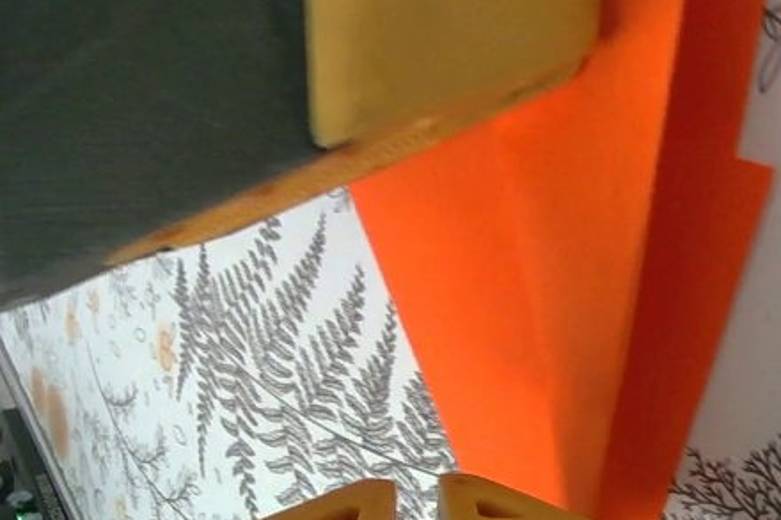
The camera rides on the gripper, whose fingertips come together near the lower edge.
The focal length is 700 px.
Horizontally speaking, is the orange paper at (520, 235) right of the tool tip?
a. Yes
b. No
a

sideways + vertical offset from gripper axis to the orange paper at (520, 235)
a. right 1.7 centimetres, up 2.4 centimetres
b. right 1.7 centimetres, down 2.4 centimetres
a

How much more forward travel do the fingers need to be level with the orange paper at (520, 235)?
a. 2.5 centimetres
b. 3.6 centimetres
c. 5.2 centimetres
b

